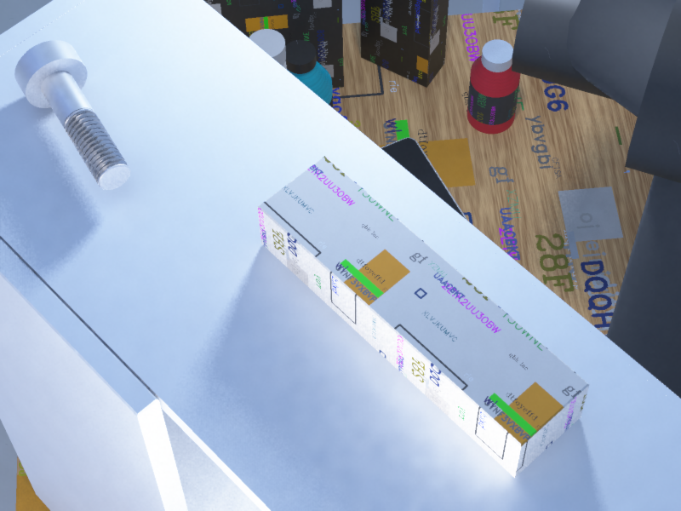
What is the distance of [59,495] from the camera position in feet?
3.86

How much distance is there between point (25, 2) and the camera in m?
2.64

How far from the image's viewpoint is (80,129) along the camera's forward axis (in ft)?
2.69

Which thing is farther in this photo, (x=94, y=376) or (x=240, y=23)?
(x=240, y=23)

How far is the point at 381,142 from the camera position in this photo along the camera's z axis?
4.890 ft

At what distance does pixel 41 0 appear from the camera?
2.65m

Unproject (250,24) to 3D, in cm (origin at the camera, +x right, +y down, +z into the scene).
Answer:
(-8.7, -22.3, 143.2)

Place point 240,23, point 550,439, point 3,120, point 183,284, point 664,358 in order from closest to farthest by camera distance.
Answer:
point 550,439 < point 183,284 < point 3,120 < point 664,358 < point 240,23

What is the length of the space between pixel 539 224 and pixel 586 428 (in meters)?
0.70

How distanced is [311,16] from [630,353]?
0.59 meters

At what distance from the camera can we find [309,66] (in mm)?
1360

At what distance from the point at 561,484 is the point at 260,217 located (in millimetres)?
209

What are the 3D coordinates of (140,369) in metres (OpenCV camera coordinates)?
(-0.104, 0.059, 0.770)

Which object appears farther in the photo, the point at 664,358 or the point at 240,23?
the point at 240,23

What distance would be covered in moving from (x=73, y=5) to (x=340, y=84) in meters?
0.64

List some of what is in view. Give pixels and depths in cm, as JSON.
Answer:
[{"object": "box", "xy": [422, 315], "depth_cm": 74.1}, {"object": "bottle", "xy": [493, 88], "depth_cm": 143.5}]

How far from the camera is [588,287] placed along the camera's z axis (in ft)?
4.58

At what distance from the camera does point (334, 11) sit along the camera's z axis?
143.0 cm
